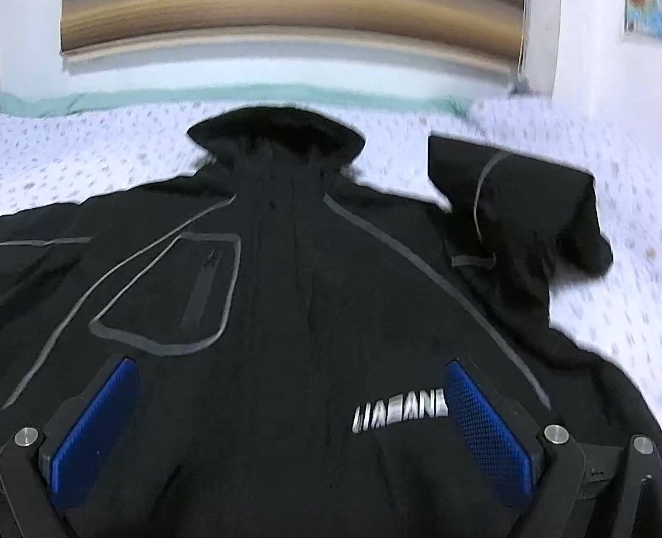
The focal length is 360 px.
I'm trying to figure out if the surface at 518,234 or the surface at 65,371 is closer to the camera. Which? Answer: The surface at 65,371
The surface at 573,370 or the surface at 33,11, farther from camera? Answer: The surface at 33,11
Let me check the distance from the surface at 518,234 to the surface at 312,445. Answer: ~23.9 cm
At what distance from the camera does the surface at 312,445 appear? Answer: ~20.4 cm
What's the z-distance of the surface at 118,30 from the camera? Answer: ~70.3 cm
Give me the range from the camera to the surface at 231,184. Answer: ~49.9 cm
